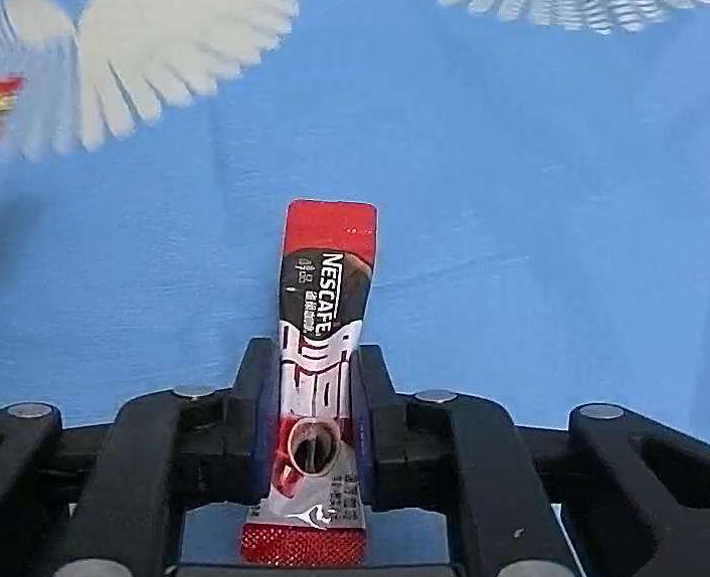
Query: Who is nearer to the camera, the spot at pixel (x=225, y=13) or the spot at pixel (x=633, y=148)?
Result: the spot at pixel (x=633, y=148)
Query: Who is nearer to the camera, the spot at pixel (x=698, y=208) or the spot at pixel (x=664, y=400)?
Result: the spot at pixel (x=664, y=400)
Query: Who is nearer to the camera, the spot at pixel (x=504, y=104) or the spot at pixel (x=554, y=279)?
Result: the spot at pixel (x=554, y=279)
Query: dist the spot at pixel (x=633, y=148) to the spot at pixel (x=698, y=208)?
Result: 4.0 centimeters
